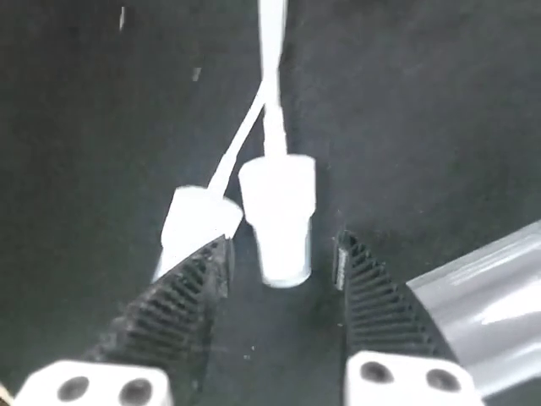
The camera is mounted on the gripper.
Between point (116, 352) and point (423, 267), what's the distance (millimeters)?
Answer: Point (116, 352) and point (423, 267) are 114 millimetres apart.
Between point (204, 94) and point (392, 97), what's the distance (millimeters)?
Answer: Point (204, 94) and point (392, 97) are 65 millimetres apart.
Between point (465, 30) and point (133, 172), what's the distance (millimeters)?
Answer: Point (465, 30) and point (133, 172) are 123 millimetres apart.
